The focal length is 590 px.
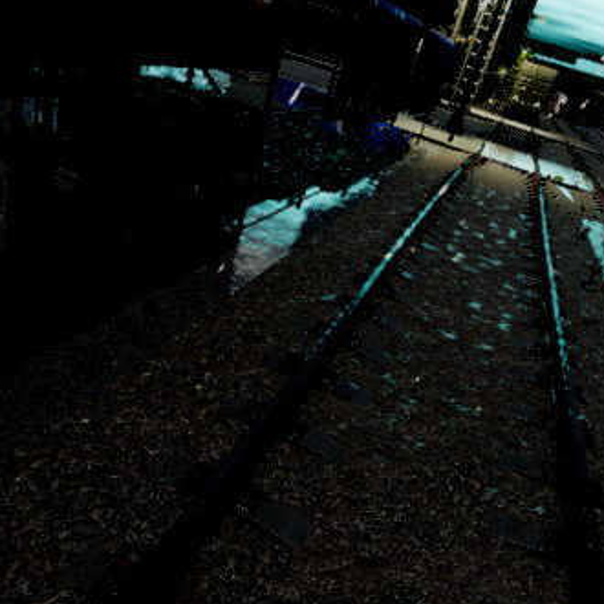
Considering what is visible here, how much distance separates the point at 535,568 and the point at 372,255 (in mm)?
4720

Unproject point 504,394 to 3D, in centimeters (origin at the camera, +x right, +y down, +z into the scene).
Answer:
(183, 83, 521)

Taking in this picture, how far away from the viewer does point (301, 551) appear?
310 cm

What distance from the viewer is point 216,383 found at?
4.28m

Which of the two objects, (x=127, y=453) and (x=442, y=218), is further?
(x=442, y=218)

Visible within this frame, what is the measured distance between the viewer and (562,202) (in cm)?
1612

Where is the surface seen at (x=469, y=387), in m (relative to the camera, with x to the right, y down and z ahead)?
(1.50, 0.75, 5.17)

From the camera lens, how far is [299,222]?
8.58 m

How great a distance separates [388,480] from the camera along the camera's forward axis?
3.79 metres

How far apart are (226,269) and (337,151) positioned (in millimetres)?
7497

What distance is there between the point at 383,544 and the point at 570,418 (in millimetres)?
2245

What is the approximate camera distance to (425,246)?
27.9 feet

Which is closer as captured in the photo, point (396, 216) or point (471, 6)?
point (396, 216)

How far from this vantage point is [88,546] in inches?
111

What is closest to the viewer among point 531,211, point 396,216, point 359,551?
point 359,551

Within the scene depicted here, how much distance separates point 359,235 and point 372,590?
5.93 m

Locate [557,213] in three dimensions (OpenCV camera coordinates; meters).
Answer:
(6.21, -2.17, 13.99)

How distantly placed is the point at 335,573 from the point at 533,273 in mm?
6921

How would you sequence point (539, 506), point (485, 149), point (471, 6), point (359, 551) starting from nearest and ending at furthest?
point (359, 551)
point (539, 506)
point (485, 149)
point (471, 6)

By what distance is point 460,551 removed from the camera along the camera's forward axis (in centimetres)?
339

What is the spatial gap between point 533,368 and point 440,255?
2.94 m

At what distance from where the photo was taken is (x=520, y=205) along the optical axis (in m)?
13.5
